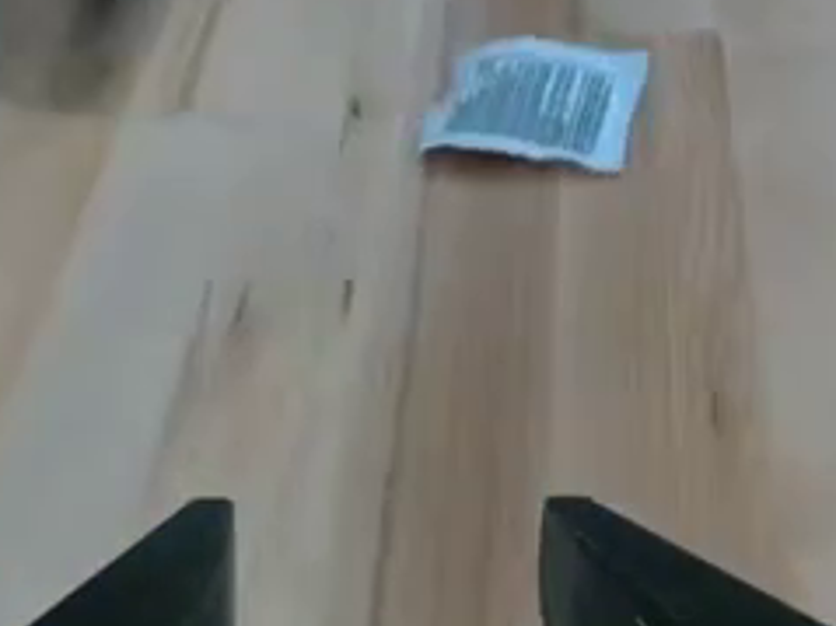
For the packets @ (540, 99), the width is 5.3 cm.
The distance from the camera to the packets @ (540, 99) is 31.1 cm.
